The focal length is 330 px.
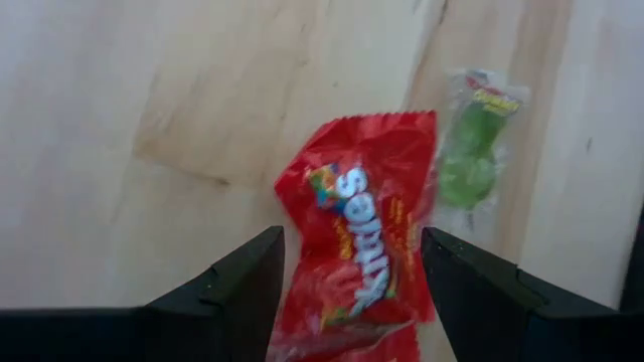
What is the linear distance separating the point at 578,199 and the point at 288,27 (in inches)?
5.99

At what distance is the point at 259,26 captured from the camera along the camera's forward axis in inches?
4.56

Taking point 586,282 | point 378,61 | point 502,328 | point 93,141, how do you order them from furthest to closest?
1. point 586,282
2. point 378,61
3. point 93,141
4. point 502,328

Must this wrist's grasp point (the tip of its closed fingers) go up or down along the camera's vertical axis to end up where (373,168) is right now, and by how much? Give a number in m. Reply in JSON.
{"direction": "up", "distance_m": 0.025}

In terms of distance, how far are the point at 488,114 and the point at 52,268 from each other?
6.50 inches

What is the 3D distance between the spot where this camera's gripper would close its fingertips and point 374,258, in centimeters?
0.9

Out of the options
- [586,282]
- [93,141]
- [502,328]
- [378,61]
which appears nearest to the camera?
[502,328]

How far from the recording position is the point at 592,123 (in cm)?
15.4

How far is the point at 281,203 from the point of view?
0.390 ft

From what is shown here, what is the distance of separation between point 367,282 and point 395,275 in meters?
0.011

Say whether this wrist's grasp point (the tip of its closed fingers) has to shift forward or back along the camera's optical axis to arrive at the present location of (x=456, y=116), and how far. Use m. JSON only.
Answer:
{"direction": "forward", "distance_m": 0.023}

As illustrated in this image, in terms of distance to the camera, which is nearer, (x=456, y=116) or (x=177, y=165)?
(x=177, y=165)

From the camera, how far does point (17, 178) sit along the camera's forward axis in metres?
0.099

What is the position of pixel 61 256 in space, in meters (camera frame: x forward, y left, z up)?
(0.103, 0.084, -0.023)

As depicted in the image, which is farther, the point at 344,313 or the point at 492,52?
the point at 492,52

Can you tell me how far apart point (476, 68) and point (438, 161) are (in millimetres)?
45

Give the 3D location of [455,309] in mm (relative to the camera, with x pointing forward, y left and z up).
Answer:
(84, -34, -33)

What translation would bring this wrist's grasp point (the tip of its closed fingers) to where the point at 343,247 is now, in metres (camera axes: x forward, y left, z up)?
(0.002, 0.004, -0.003)

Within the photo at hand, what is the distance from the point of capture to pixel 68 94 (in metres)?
0.102

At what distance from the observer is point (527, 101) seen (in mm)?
145

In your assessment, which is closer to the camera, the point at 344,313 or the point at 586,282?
the point at 344,313

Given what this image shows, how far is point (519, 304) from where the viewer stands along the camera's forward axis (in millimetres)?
61

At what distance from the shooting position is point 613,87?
0.515 feet

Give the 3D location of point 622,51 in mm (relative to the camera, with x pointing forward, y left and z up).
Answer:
(158, -145, 65)

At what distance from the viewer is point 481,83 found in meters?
0.135

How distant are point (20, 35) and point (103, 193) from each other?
0.053 metres

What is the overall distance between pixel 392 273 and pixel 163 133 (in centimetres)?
9.1
